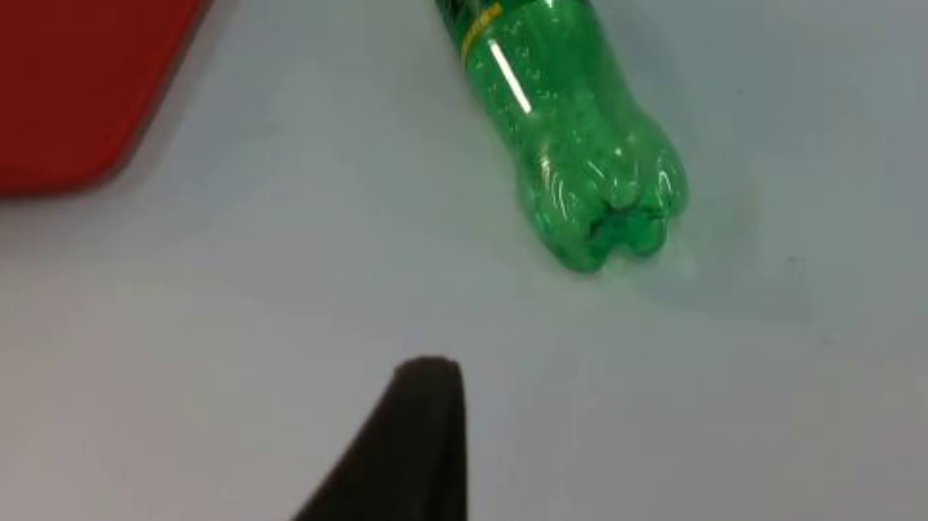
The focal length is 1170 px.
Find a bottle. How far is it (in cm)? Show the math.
Pixel: (600, 172)
Edges: (469, 79), (596, 15)
Span in the image = √((596 − 469)² + (79 − 15)²) = 142 px
Actual span ≈ 5.8 cm
Distance from the camera = focal length × actual span ÷ span in the image = 1170 × 5.8 ÷ 142 = 47.8 cm
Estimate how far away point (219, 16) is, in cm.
54.8
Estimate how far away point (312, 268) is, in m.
0.458
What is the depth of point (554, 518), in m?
0.394
